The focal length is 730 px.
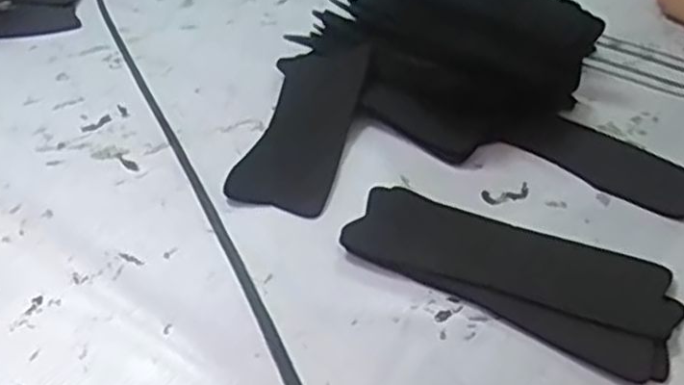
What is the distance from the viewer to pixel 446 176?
20.97 inches

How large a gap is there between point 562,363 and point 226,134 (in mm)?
308

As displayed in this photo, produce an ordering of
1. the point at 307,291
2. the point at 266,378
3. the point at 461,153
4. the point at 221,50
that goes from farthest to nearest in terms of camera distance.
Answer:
the point at 221,50 > the point at 461,153 > the point at 307,291 > the point at 266,378

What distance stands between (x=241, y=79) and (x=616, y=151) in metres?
0.32

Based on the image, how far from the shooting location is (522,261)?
445 millimetres

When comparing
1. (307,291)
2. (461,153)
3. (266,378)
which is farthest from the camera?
(461,153)

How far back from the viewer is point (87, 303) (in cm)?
41.3

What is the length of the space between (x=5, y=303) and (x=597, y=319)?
1.090 feet

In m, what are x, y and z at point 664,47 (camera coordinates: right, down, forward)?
(0.343, -0.154, 0.765)

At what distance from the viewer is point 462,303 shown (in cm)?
42.3

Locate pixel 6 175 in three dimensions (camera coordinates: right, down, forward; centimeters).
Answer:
(-23.5, -1.2, 51.0)

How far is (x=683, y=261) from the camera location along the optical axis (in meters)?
0.46

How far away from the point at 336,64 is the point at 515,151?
17.2cm

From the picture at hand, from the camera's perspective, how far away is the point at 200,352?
0.39 metres

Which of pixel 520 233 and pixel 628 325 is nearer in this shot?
pixel 628 325

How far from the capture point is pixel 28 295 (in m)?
0.42

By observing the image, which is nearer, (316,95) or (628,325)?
(628,325)

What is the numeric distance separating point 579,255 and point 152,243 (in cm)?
26.8

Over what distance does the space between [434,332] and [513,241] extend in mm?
92

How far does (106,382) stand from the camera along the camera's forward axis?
371 mm

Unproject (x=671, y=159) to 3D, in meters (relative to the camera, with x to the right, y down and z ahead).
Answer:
(0.255, -0.026, 0.559)

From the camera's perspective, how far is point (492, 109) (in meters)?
0.56

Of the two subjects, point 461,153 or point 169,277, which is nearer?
point 169,277
